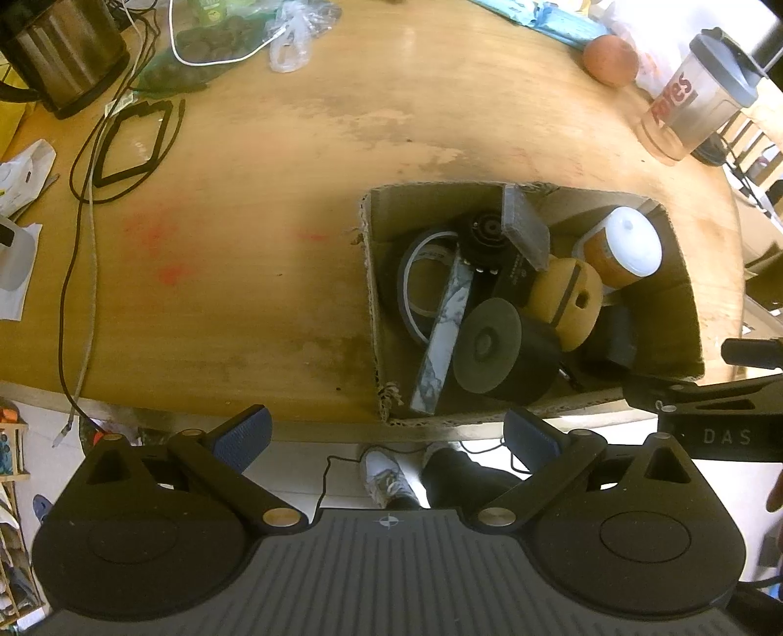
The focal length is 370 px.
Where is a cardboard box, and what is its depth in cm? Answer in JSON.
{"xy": [661, 303], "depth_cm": 22.5}
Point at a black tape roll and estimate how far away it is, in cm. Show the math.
Position in the image: (507, 354)
Edge pixels: (497, 397), (519, 311)
Size in the image = sqrt((519 - 497)^2 + (397 - 311)^2) = 89 px
True size ≈ 5.0 cm
Distance = focal length * true size / size in the image = 370 * 5.0 / 89 = 20.8 cm
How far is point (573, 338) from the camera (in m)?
0.229
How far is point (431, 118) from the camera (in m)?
0.306
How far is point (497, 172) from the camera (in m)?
0.296
